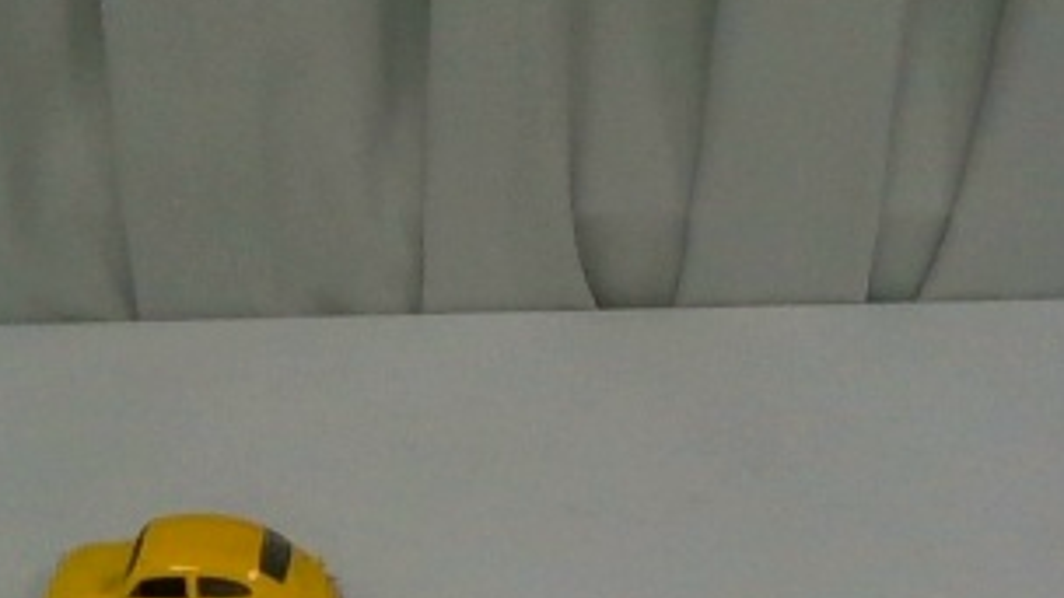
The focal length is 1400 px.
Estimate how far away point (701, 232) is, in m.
0.65
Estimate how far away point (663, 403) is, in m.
0.64
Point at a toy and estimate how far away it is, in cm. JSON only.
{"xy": [208, 578], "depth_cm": 45.4}
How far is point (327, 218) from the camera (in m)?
0.65
